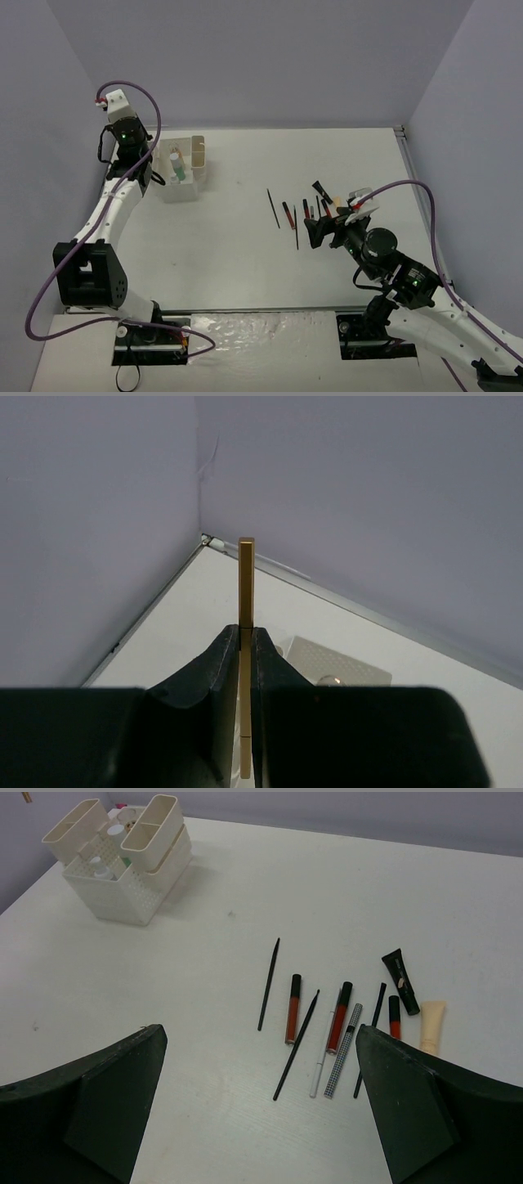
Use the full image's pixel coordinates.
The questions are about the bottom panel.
How should I move, left or right, to get my gripper in line with the black tube at pixel (400, 981)? Reply in plain English. To bring the tool in line with the black tube at pixel (400, 981), nudge it right.
How should I move, left or right, to get my gripper in line with the white pencil at pixel (320, 1065)? Reply in plain English. To bring the tool in line with the white pencil at pixel (320, 1065), nudge it right.
How should I move, left or right, to get my gripper in line with the tan tube at pixel (432, 1025)? Reply in plain English. To bring the tool in line with the tan tube at pixel (432, 1025), nudge it right.
How should I move, left or right, to get my gripper in line with the checkered pen at pixel (342, 1049)? Reply in plain English. To bring the tool in line with the checkered pen at pixel (342, 1049), nudge it right.
How should I move, left or right, to get my gripper in line with the black brush at pixel (297, 1045)? Reply in plain English. To bring the tool in line with the black brush at pixel (297, 1045), nudge it right.
How should I move, left or right, to get my gripper in line with the thin black pencil at pixel (269, 984)? Reply in plain English. To bring the tool in line with the thin black pencil at pixel (269, 984), nudge it right.
